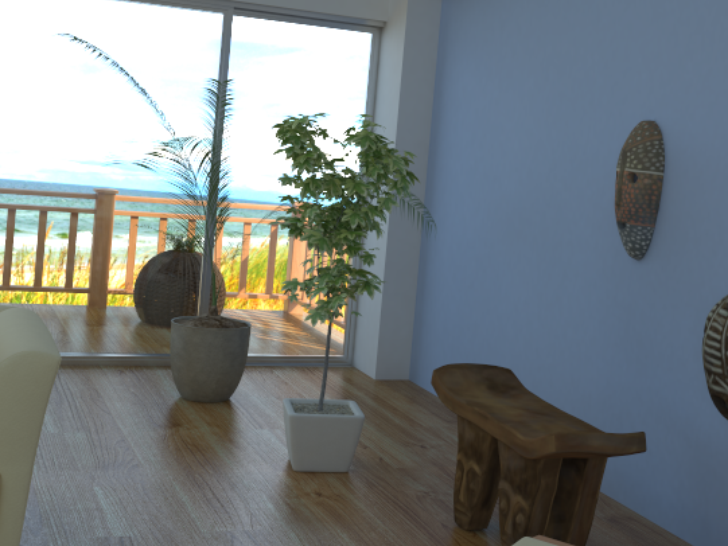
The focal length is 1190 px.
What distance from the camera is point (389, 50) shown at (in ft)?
22.0

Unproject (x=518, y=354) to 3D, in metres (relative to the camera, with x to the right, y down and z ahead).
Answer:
(0.71, 0.37, 5.46)

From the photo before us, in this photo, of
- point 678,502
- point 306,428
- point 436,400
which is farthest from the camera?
point 436,400

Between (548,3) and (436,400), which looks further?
(436,400)

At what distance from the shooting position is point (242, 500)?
434 centimetres

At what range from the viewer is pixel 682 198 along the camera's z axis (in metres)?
4.25

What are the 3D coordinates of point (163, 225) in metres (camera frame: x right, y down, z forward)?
(-1.07, -0.26, 6.57)

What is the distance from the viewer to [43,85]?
6276 mm

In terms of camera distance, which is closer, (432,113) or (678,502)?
(678,502)

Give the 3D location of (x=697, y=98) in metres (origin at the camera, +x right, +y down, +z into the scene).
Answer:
(1.20, -0.62, 4.18)

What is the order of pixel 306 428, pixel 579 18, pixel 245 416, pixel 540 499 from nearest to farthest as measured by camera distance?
pixel 540 499
pixel 306 428
pixel 579 18
pixel 245 416

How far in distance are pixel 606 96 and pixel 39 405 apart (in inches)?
101

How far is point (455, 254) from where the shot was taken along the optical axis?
6192 mm

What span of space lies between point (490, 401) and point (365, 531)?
0.61 metres

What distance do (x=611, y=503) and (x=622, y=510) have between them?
0.28 feet

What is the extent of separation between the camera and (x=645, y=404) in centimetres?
445

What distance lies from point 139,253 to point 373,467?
7.40 ft

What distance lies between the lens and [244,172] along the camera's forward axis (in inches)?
265

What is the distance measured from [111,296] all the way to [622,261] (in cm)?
302

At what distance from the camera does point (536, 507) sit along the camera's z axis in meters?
3.72

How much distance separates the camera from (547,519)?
3.75 metres

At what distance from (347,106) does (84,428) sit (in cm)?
254

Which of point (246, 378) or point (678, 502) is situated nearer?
point (678, 502)
